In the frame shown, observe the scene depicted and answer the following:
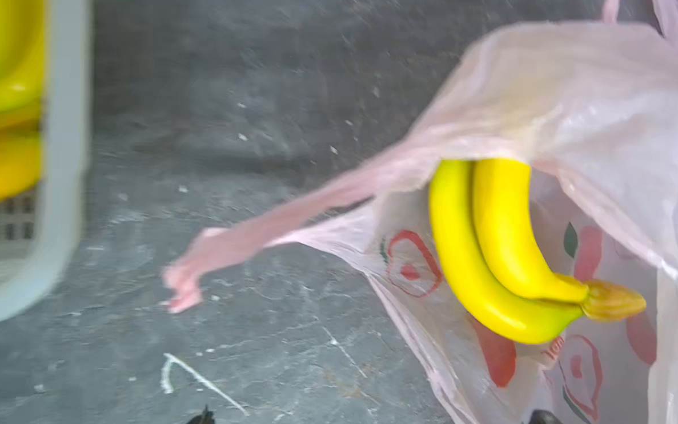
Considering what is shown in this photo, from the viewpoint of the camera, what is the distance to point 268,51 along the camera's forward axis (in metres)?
0.325

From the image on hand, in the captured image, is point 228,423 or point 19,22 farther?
point 228,423

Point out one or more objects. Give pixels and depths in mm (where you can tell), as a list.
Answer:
- yellow banana [496,252]: 242 mm
- loose bag handle [239,246]
- open pink plastic bag [653,179]

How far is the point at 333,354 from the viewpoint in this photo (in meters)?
0.293

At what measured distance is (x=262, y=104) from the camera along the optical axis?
317mm

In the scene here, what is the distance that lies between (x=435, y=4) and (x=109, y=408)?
1.319ft

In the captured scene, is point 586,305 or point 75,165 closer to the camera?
point 75,165

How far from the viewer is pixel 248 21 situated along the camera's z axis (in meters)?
0.327

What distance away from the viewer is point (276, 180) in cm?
30.8

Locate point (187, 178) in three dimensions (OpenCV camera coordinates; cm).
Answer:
(-11.1, -2.3, 29.8)

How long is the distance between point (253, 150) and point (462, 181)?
0.163 m

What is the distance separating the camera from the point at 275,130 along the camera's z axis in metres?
0.315

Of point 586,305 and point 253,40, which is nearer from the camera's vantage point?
point 586,305

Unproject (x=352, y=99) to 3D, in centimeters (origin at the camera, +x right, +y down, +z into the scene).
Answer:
(1.3, -9.0, 33.0)

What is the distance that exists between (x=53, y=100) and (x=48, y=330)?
0.501 ft

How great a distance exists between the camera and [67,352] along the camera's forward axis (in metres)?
0.267

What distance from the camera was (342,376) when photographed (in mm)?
292

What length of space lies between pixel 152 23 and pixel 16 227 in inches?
6.58
